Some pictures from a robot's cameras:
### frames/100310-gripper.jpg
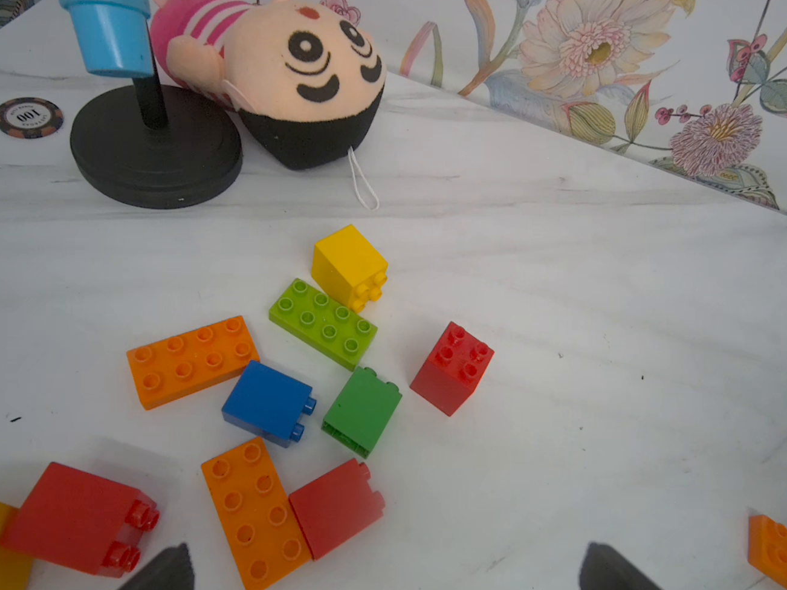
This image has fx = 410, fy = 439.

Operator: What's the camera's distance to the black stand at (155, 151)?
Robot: 0.281 m.
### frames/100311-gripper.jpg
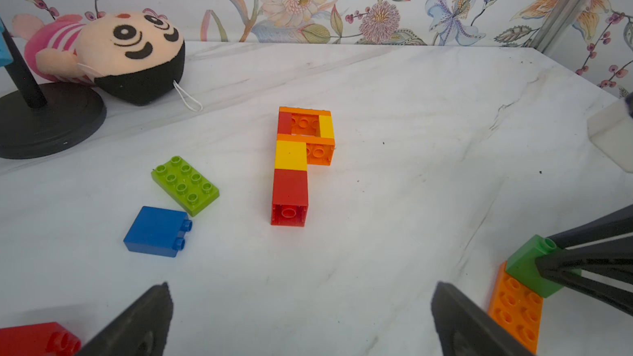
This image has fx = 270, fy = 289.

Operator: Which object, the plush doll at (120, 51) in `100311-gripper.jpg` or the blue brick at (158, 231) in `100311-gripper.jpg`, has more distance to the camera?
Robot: The plush doll.
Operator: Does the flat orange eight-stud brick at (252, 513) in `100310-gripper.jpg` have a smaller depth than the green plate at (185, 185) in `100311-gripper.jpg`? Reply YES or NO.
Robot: YES.
